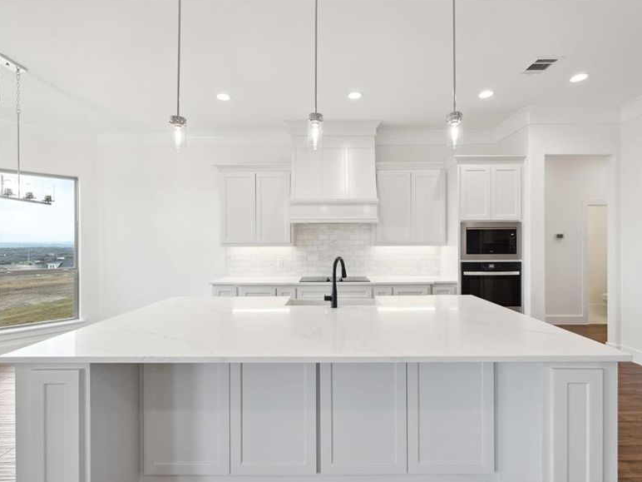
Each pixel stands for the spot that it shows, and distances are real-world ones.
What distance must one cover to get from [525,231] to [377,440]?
3.30m

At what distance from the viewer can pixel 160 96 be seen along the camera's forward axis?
12.7 ft

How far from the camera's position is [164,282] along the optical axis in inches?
203

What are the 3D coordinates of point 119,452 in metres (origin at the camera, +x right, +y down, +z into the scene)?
(-0.96, 1.01, 1.77)

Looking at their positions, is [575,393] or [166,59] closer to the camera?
[575,393]

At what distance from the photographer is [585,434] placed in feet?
4.71

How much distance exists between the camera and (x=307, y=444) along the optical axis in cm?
191

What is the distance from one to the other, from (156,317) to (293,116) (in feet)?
10.0

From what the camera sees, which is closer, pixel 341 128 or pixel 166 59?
pixel 166 59

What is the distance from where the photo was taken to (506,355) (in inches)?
54.6

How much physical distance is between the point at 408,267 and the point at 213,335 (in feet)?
12.2

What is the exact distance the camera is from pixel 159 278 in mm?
5164

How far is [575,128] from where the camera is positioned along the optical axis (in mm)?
4161

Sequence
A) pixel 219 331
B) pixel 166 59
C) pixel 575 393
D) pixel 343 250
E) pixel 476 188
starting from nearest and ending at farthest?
pixel 575 393
pixel 219 331
pixel 166 59
pixel 476 188
pixel 343 250

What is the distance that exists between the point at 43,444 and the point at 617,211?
541 cm

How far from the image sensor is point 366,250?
197 inches

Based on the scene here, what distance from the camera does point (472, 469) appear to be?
1902mm

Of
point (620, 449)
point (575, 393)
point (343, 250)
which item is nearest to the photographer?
point (575, 393)

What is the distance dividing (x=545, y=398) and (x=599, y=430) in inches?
9.0

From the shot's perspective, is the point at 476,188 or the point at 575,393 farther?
the point at 476,188

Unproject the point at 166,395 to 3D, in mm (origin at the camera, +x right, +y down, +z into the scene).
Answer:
(-806, 811, 1937)

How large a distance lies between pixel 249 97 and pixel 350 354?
3.24 m

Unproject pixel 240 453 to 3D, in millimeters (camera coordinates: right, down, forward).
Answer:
(-421, 1119, 1934)
